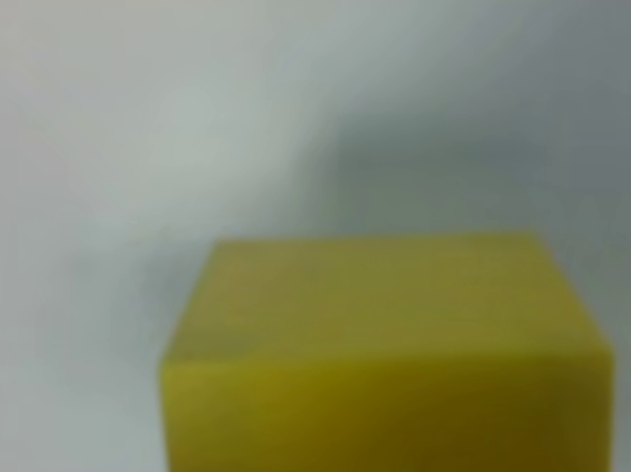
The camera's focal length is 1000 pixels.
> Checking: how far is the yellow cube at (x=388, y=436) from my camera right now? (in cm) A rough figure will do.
9 cm
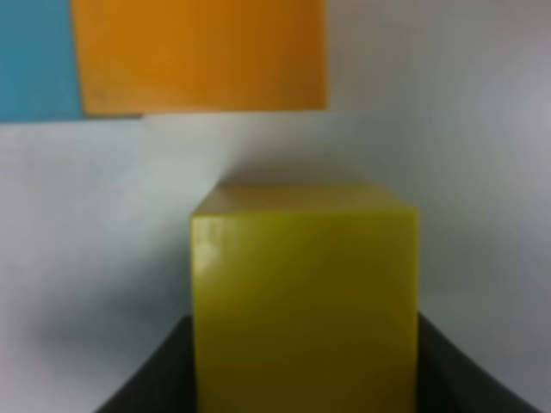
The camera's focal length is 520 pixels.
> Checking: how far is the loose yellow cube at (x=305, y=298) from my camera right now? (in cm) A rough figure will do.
9 cm
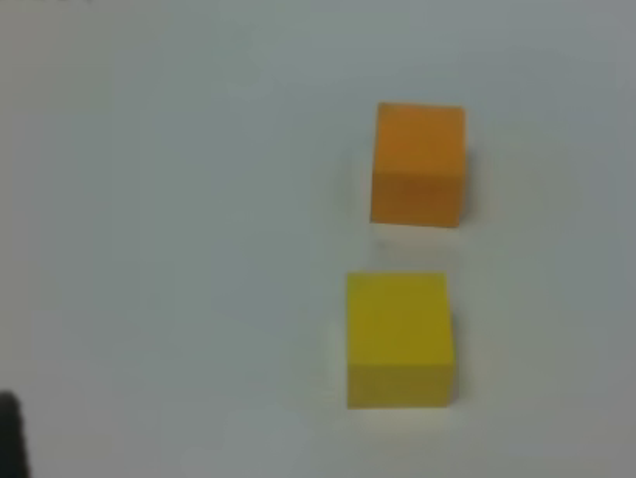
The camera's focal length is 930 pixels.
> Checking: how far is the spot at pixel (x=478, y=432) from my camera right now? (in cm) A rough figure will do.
37 cm
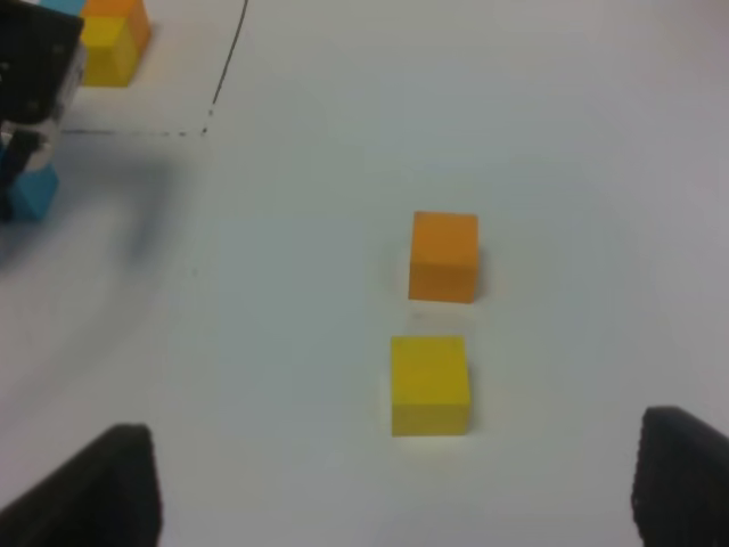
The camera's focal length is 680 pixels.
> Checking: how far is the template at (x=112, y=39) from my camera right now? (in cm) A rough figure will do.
55 cm
